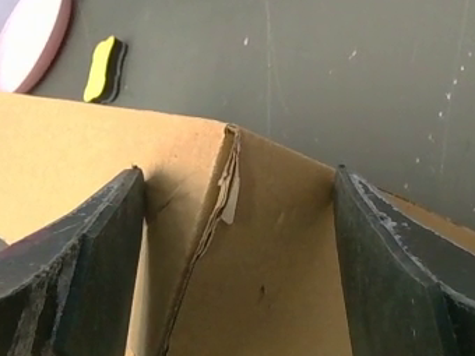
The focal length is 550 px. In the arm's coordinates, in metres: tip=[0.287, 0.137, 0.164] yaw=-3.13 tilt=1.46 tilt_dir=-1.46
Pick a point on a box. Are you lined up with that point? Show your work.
Box: at (239, 341)
Where the gripper would land if it went straight down: (243, 182)
Gap right in the picture ≈ -0.005 m
Gap up in the picture ≈ -0.039 m
Picture right, in the arm's axes = (cos(yaw), sin(yaw)) = (cos(-3.13), sin(-3.13)) = (-1.000, -0.012)
Picture up, in the arm's axes = (-sin(yaw), cos(yaw)) = (0.012, -1.000)
Move = gap right · picture right + gap up · picture up = -0.005 · (-1.000, -0.012) + (-0.039) · (0.012, -1.000) = (0.005, 0.039) m
New position = tip + move = (0.287, 0.137) + (0.005, 0.039) = (0.292, 0.176) m
Distance to move = √(0.005² + 0.039²) = 0.039 m
Lined up (within 0.02 m)? 0.039 ≥ 0.02, so no
